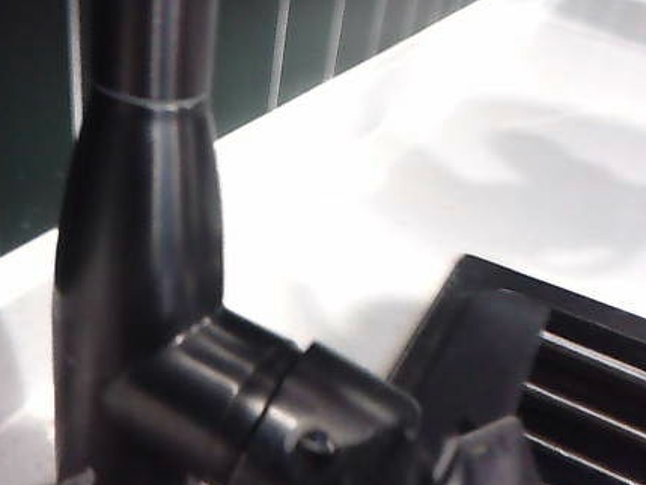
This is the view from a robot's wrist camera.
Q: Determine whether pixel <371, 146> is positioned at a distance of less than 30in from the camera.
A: Yes
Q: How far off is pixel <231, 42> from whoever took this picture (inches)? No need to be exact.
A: Its depth is about 13in.
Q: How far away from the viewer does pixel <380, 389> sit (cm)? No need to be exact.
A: Approximately 16cm.
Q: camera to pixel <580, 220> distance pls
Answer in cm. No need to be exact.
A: Pixel <580, 220> sits about 46cm away.
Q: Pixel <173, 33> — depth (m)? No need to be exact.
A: Roughly 0.13m.
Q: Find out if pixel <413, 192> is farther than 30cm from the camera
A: Yes
